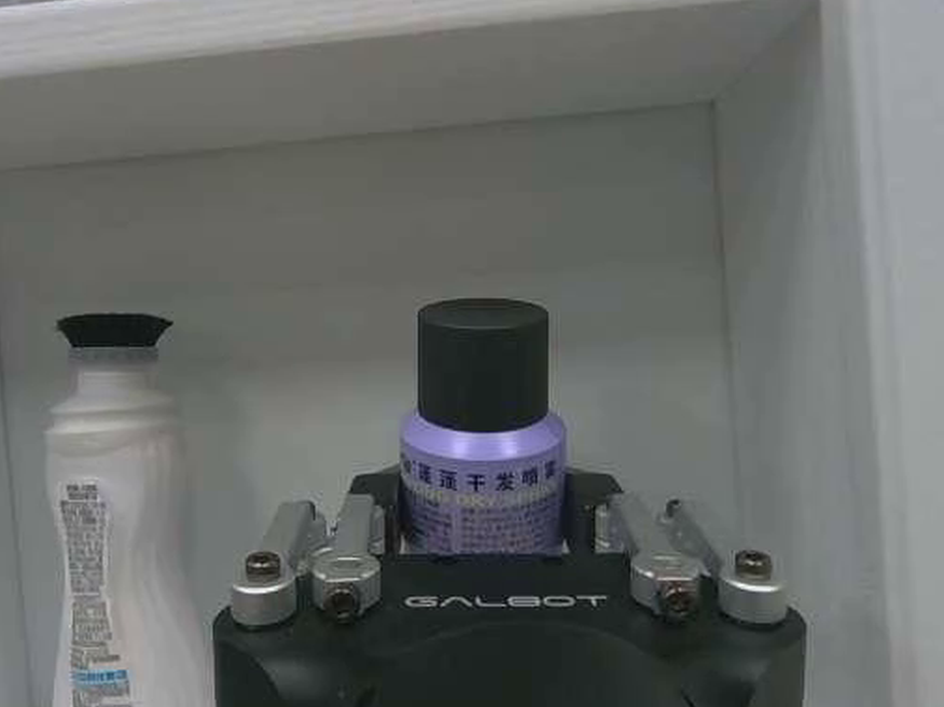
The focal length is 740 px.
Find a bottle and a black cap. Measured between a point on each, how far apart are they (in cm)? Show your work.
Bottle: pixel (133, 661), depth ≈ 21.4 cm
Black cap: pixel (482, 347), depth ≈ 17.6 cm
Gap in the image plane ≈ 13.7 cm
Depth gap = 21.4 − 17.6 = 3.8 cm
Straight-line distance = √(gap in the image plane² + depth gap²) = √(13.7² + 3.8²) = 14.2 cm
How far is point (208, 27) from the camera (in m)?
0.169
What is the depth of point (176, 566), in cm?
22.9
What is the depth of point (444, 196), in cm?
26.1
